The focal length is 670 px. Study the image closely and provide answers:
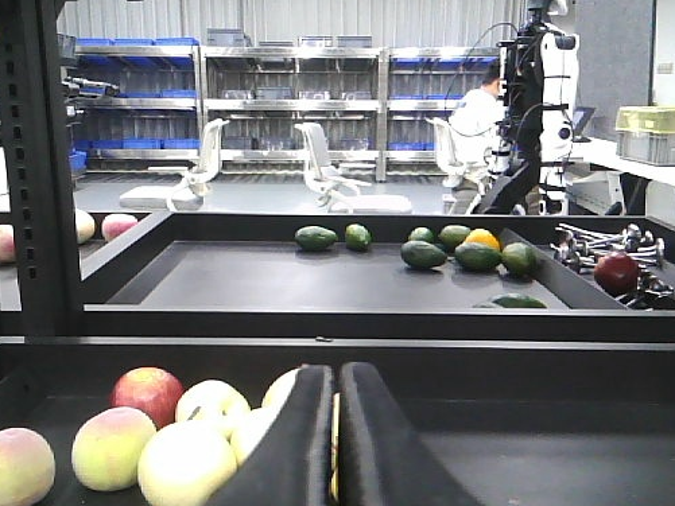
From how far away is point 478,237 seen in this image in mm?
1393

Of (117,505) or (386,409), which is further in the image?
(117,505)

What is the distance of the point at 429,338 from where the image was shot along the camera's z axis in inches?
35.58

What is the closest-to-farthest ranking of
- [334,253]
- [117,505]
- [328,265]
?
[117,505], [328,265], [334,253]

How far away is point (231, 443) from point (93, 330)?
37.5 cm

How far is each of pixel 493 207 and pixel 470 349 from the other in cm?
175.1

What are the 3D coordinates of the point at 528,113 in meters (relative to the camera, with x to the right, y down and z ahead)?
(0.652, -0.477, 2.282)

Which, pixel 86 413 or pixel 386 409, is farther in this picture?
pixel 86 413

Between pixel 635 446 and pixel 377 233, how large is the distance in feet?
3.057

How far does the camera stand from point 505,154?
260.3cm

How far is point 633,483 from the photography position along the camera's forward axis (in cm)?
64.7

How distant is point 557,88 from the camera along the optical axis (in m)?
2.256

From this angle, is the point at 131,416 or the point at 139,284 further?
the point at 139,284

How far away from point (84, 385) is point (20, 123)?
0.320 m

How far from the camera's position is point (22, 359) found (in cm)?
80.6

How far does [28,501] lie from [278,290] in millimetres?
666

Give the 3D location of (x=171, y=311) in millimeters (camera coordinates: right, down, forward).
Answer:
(-223, 79, 896)

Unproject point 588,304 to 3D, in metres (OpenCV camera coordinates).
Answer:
(0.405, 0.084, 1.086)

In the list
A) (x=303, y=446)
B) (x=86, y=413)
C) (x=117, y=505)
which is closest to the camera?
(x=303, y=446)

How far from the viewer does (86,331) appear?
35.45 inches

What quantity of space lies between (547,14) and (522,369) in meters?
1.958

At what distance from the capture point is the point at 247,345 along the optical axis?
31.40 inches

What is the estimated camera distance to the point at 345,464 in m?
0.100
